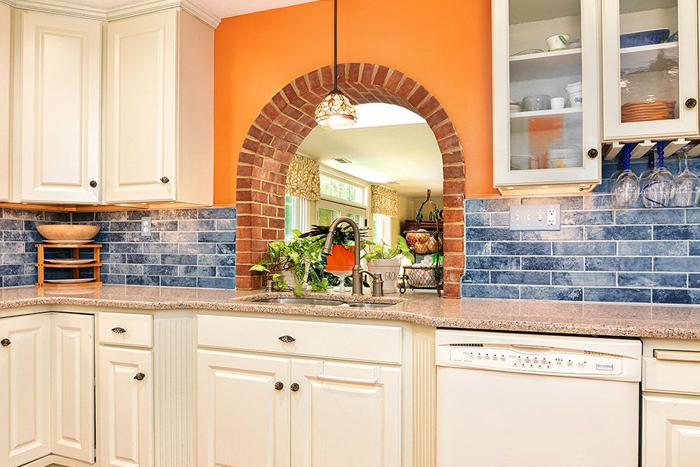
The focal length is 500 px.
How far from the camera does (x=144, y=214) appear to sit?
302 centimetres

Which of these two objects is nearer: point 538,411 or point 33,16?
point 538,411

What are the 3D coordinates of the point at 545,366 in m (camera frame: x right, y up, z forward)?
(0.64, -0.44, 1.65)

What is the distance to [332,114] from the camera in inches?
96.3

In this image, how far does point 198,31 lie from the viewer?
9.01 feet

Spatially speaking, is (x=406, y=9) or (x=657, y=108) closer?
(x=657, y=108)

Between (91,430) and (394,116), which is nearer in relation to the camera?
(91,430)

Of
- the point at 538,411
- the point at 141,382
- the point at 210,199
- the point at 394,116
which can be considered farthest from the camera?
the point at 394,116

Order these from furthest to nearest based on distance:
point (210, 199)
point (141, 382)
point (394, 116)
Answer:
point (394, 116) → point (210, 199) → point (141, 382)

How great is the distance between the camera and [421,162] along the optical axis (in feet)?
24.7

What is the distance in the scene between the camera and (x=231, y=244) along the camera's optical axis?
2.80m

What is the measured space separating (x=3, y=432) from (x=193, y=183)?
1434 mm

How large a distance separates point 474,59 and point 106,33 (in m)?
1.98

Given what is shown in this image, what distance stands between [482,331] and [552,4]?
4.42 ft

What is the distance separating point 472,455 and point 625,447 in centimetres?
48

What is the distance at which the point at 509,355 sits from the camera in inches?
66.7

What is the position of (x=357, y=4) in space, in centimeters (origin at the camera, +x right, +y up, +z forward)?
(4, 119, 259)

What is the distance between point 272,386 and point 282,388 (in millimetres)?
56

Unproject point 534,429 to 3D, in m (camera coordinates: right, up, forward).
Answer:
(0.61, -0.66, 1.67)

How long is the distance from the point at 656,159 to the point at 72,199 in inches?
112

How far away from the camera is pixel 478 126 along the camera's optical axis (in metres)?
2.37

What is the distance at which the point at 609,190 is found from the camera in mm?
2166

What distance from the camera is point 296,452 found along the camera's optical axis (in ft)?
6.62
